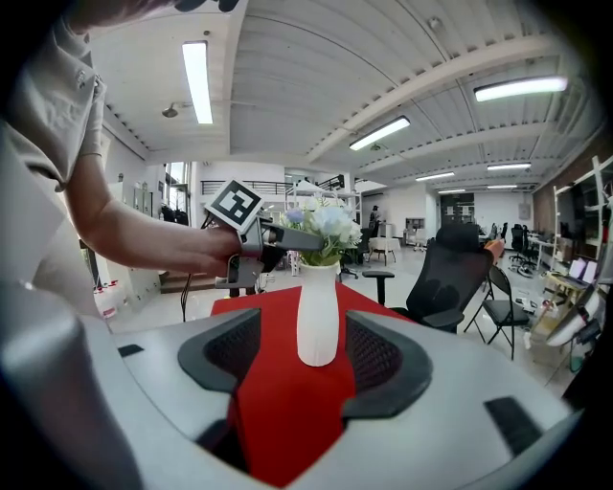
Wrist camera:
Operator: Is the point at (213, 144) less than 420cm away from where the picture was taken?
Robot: Yes
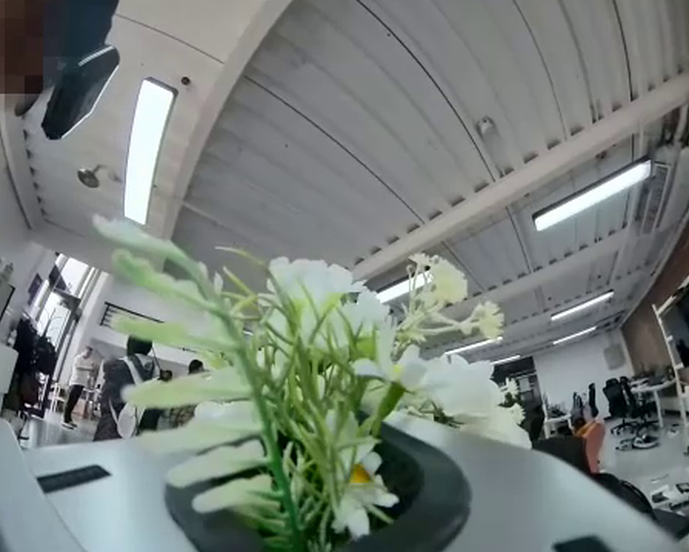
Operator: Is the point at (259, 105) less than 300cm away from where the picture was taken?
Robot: Yes
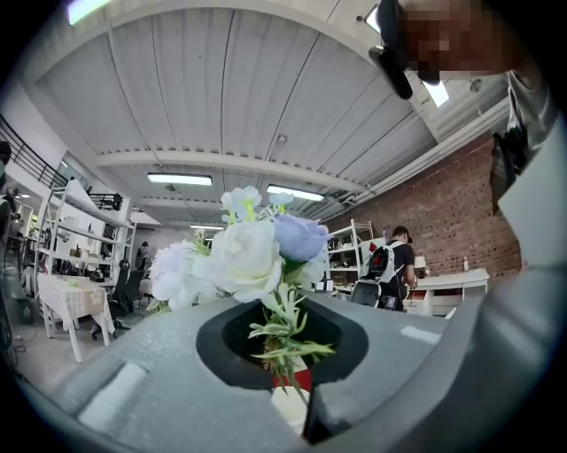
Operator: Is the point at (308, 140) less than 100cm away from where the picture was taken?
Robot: No
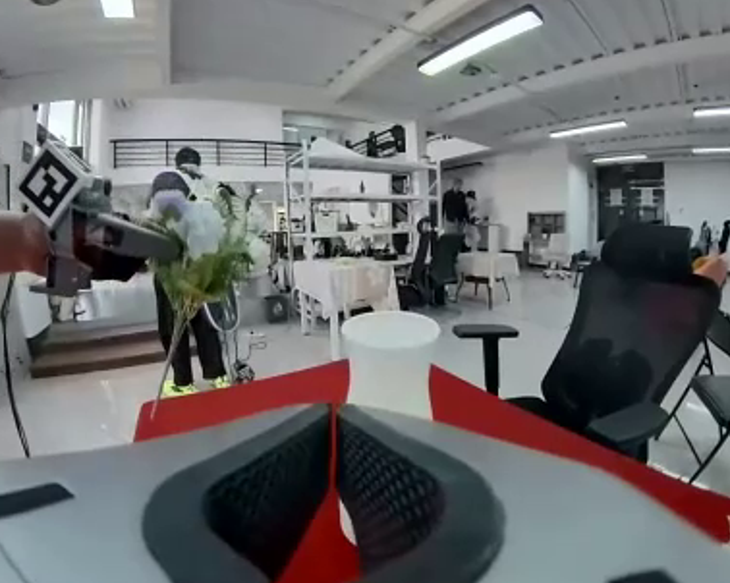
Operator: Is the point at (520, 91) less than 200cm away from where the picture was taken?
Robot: No
